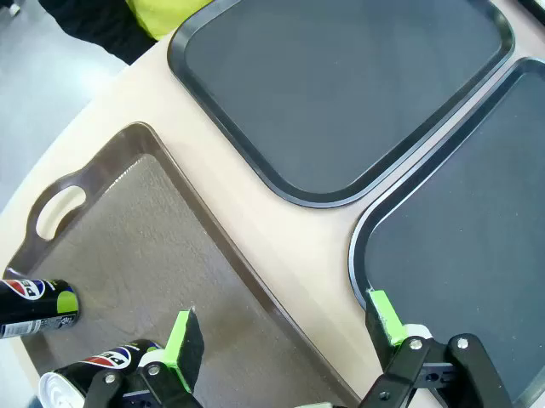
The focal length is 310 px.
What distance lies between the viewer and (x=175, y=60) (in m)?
0.281

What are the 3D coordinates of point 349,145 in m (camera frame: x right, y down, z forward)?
(0.065, -0.052, 0.249)

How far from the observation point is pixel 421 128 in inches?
9.53

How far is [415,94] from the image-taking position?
24.7cm

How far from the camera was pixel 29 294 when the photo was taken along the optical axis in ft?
0.666

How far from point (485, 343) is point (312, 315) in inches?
6.31

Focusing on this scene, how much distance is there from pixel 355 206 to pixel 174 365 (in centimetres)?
18.7

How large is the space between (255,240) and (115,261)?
0.456 ft

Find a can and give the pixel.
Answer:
(94, 369)

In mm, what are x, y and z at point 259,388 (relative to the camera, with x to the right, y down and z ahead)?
(-11, 153, 229)

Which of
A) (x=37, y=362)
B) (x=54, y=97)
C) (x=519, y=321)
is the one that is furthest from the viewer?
(x=54, y=97)

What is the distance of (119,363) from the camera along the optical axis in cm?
19.2

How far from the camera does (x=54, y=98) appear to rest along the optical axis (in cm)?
121.4

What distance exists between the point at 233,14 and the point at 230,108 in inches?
4.74

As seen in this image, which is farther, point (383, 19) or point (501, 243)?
point (383, 19)

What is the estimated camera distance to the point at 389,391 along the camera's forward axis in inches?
2.78

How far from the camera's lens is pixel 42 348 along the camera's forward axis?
0.854ft
